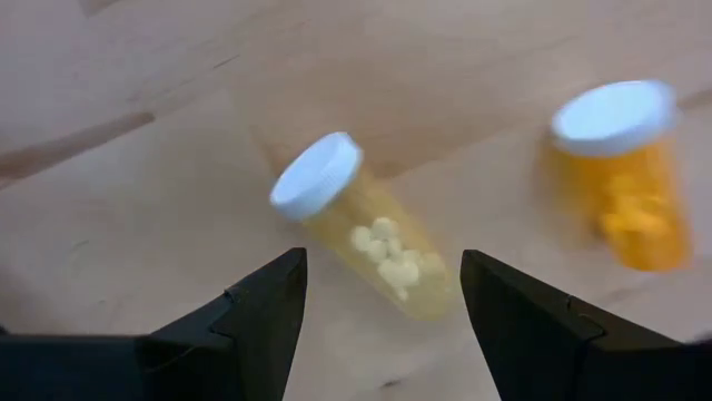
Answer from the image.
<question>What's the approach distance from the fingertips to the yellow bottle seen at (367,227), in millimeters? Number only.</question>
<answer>13</answer>
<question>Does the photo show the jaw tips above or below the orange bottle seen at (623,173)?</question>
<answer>below</answer>
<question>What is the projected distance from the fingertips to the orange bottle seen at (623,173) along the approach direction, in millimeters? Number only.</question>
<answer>13</answer>
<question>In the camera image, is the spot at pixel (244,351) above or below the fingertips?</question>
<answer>below</answer>
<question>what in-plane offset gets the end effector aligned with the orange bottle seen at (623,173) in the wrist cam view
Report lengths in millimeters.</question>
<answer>74 right, 26 up</answer>
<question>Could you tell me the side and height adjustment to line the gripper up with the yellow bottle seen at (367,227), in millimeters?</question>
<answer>7 left, 7 up</answer>
